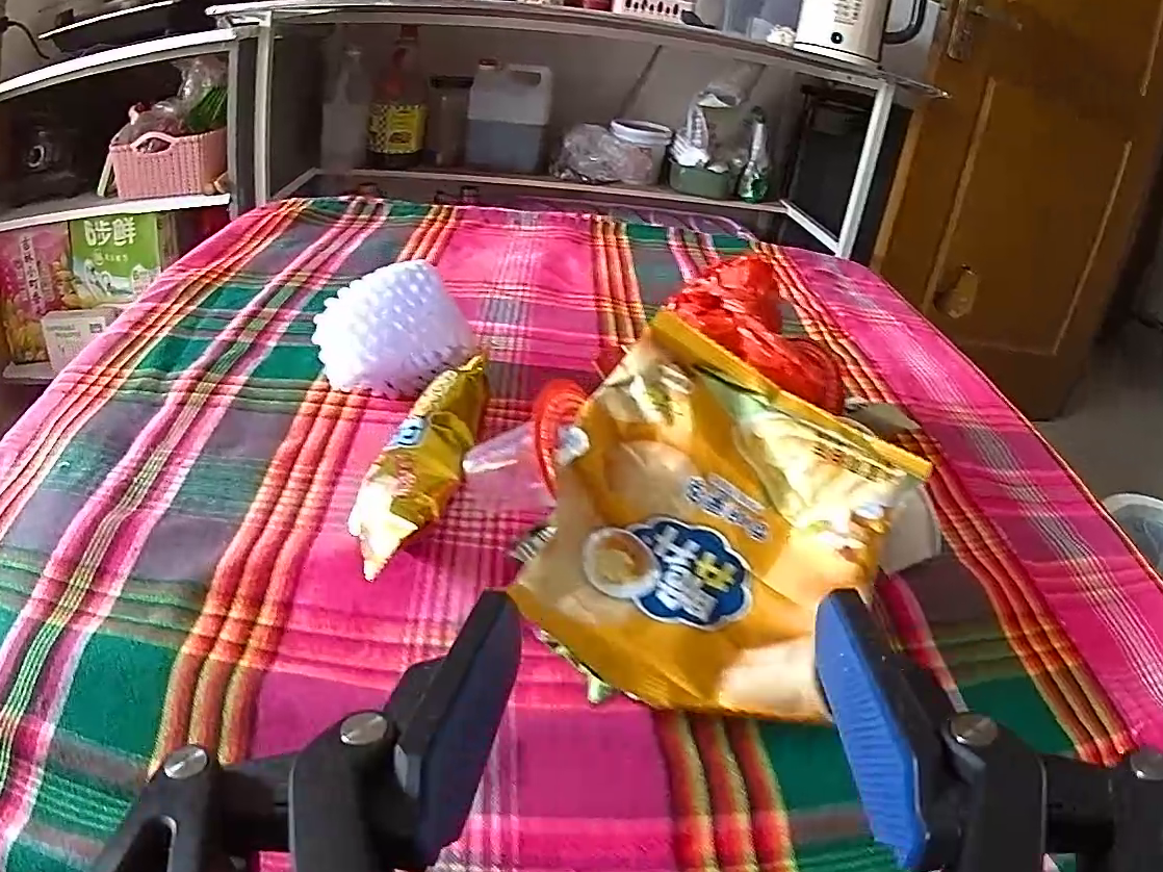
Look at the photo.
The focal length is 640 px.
will need to grip the yellow snack wrapper located at (717, 503), how wide is it Probably around 9 cm.
Along the viewing direction, how far away is the yellow snack wrapper located at (717, 503)? The yellow snack wrapper located at (717, 503) sits about 19 cm away.
